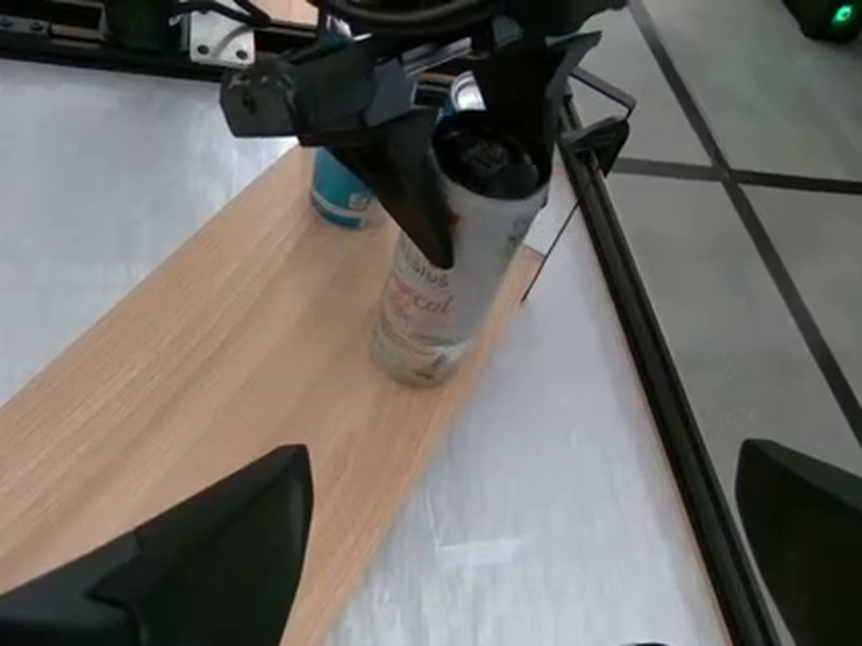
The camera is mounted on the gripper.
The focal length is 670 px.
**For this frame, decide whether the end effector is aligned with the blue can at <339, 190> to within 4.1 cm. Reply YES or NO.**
NO.

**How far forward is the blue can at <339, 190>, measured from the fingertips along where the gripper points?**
331 mm.

